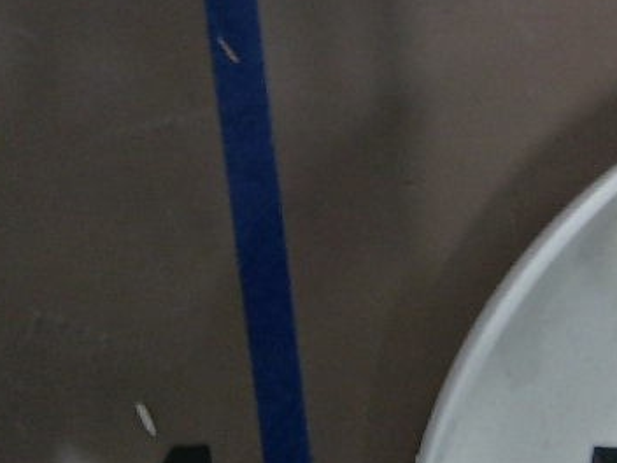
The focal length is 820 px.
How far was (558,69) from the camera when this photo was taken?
7.09 inches

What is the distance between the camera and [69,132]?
0.156m

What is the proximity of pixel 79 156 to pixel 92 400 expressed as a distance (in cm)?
5.0

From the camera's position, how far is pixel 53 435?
168 mm

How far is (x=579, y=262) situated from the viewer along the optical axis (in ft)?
0.599

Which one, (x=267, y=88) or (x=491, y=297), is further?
(x=491, y=297)

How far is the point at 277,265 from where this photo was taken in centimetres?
17.3

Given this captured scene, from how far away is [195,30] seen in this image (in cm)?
15.8

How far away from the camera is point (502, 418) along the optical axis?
0.187m

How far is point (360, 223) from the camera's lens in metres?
0.175

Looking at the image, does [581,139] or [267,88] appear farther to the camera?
[581,139]

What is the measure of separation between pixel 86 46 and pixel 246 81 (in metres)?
0.031

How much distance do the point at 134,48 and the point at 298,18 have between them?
33mm

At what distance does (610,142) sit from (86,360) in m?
0.126

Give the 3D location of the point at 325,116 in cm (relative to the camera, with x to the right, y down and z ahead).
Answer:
(0.3, -2.4, 16.8)

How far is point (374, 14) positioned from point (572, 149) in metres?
0.057

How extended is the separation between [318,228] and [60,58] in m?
0.061

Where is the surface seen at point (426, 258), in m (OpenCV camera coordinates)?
(0.026, 0.006, 0.181)

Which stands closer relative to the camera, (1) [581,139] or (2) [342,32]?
(2) [342,32]

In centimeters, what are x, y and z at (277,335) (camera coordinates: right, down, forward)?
(-0.7, 2.2, 17.6)

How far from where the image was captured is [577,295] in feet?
0.609
